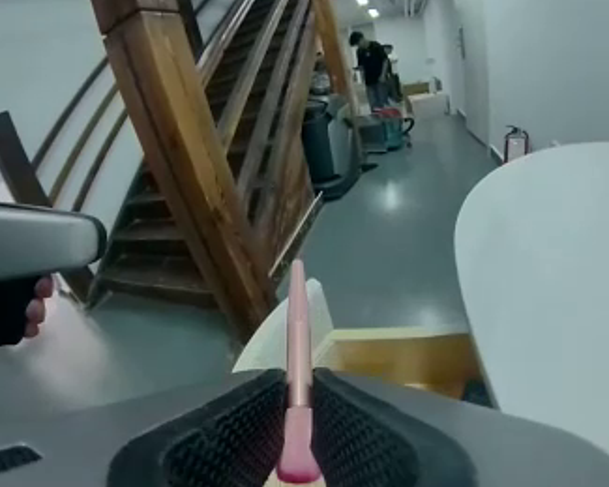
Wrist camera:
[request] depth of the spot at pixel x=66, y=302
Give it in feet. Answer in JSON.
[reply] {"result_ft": 5.8}
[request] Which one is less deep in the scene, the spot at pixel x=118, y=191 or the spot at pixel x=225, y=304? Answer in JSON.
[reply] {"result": "spot at pixel x=225, y=304"}
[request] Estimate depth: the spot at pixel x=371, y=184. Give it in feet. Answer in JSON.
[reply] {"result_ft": 7.5}
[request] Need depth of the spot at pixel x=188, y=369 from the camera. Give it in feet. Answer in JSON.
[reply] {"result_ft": 3.7}
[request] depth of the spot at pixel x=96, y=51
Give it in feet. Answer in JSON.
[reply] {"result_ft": 5.2}
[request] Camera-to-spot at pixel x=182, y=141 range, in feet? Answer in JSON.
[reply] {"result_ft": 2.2}
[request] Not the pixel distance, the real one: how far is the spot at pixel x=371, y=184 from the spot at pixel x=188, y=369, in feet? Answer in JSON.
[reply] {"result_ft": 6.2}
